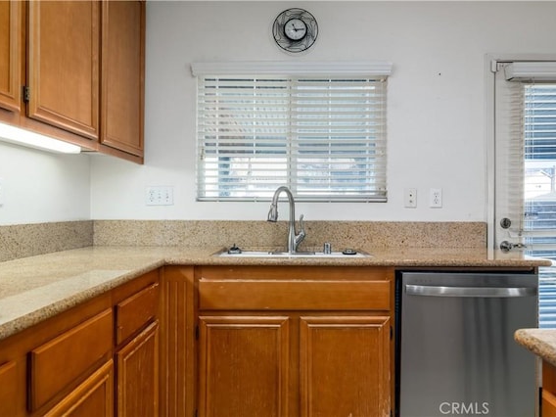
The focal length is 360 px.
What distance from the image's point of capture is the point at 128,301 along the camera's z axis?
1.29m

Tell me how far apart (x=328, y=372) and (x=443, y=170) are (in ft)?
4.45

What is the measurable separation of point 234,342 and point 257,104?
1.35m

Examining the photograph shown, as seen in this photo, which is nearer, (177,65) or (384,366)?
(384,366)

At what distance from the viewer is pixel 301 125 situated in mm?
2166

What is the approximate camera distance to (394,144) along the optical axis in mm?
2140

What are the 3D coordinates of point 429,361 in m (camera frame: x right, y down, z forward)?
(0.68, 0.68, 1.57)

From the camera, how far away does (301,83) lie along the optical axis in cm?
216

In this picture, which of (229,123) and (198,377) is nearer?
(198,377)

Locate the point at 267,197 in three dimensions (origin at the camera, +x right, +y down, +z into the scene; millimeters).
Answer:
(-61, -69, 2176)

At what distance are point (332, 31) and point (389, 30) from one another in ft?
1.14

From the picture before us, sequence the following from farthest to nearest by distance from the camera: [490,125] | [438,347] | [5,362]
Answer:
[490,125] > [438,347] > [5,362]

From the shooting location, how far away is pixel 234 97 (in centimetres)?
218

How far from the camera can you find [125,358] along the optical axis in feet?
4.18

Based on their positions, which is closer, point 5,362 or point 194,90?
point 5,362

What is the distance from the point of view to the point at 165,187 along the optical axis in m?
2.19

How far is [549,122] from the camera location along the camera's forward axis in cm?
209

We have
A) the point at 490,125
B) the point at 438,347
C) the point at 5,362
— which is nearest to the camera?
the point at 5,362

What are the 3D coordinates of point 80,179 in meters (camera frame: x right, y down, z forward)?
(-1.13, -0.17, 2.10)

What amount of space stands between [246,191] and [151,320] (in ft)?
3.09

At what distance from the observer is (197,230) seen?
7.09ft

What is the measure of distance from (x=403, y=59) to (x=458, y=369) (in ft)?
5.66

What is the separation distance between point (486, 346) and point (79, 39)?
7.08 feet
